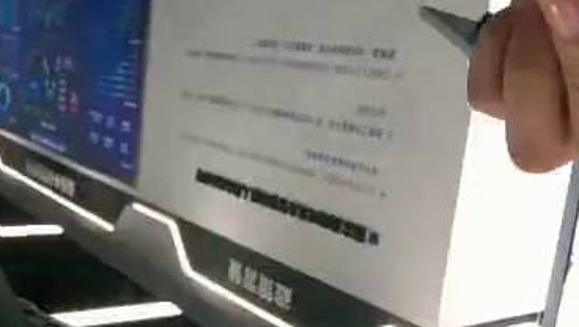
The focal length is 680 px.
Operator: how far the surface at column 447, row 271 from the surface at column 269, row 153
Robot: 1.45 metres
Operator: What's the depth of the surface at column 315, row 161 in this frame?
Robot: 4.00 metres
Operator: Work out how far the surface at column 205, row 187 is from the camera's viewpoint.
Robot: 4.72 metres
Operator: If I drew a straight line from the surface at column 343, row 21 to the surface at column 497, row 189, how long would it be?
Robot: 1.29 metres
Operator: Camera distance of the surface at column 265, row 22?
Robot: 4.38 metres
